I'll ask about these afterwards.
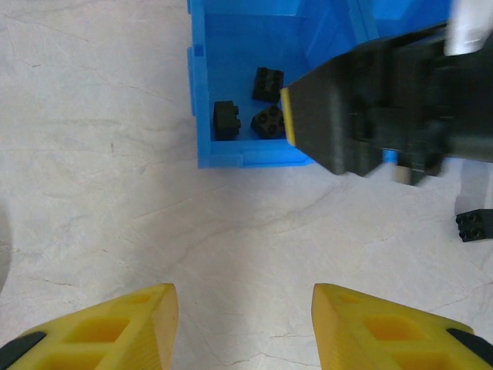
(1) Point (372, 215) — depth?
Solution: I'd say 33.3 cm.
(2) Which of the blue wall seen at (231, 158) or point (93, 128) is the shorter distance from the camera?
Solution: The blue wall seen at (231, 158).
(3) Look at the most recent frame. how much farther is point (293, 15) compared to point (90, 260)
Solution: Point (293, 15) is farther by 12.1 cm.
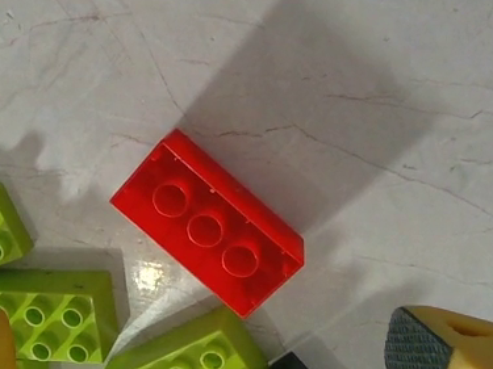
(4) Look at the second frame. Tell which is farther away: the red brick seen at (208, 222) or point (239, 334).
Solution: The more distant is point (239, 334).
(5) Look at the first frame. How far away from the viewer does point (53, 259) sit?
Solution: Looks like 28.0 cm.
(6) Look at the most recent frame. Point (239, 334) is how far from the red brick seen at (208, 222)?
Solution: I'd say 5.5 cm.
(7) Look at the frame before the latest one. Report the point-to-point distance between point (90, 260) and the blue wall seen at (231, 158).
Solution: Just about 16.4 cm.
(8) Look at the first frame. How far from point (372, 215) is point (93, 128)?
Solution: About 31.9 cm apart.
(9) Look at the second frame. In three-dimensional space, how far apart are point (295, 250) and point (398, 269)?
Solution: About 4.6 cm.
